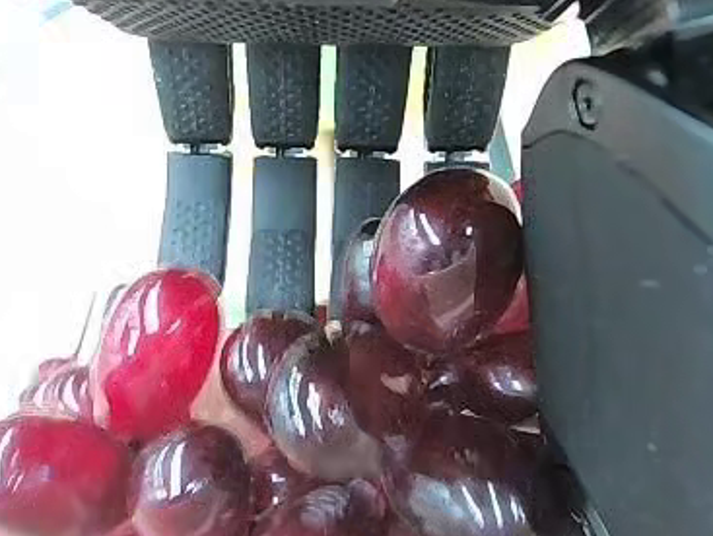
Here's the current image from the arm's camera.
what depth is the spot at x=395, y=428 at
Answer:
9.6 centimetres from the camera.
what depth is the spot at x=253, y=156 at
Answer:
14.1 centimetres from the camera.
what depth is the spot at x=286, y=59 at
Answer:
11.5 centimetres from the camera.
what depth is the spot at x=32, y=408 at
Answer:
11.3 centimetres from the camera.
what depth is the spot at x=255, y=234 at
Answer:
13.3 centimetres from the camera.
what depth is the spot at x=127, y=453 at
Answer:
10.8 centimetres from the camera.
